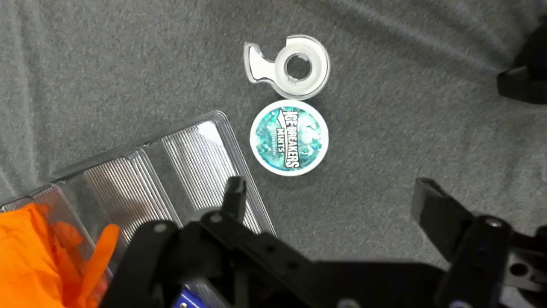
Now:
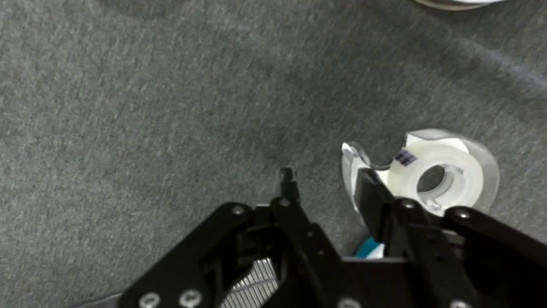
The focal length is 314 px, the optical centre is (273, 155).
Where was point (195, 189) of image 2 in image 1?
[160, 78]
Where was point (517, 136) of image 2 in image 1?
[347, 42]
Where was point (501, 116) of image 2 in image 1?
[335, 29]
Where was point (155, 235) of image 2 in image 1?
[138, 109]
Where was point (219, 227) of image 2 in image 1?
on the gripper
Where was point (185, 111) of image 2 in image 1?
[151, 29]
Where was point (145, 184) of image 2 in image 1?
[131, 75]
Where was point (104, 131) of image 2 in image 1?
[108, 42]
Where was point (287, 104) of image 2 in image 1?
[208, 23]
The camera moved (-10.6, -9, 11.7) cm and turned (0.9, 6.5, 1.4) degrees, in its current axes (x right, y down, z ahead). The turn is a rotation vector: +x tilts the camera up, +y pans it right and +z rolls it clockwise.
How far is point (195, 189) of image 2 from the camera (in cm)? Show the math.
Match in image 1: (160, 78)
Lens distortion: small
Corrected for the turn = (160, 78) rotated by (-0.9, -6.5, -1.4) degrees = (116, 83)
Disparity in y = 83 - 189 = -106 px
Pixels from centre = 83 - 155 = -72 px
Depth = (focal length · move down - pixels from centre · move ahead) / disparity = (314 · (-9) - (-72) · 11.7) / (-106) = (-2826 - (-842.4)) / (-106) = -1983.6 / (-106) = 18.7 cm
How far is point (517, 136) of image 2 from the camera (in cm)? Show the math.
Match in image 1: (347, 42)
Lens distortion: small
Corrected for the turn = (347, 42) rotated by (-0.9, -6.5, -1.4) degrees = (307, 48)
Disparity in x = 307 - 517 = -210 px
Pixels from centre = 307 - 273 = 34 px
Depth = (focal length · move right - pixels from centre · move ahead) / disparity = (314 · (-10.6) - 34 · 11.7) / (-210) = (-3328.4 - 397.8) / (-210) = -3726.2 / (-210) = 17.7 cm
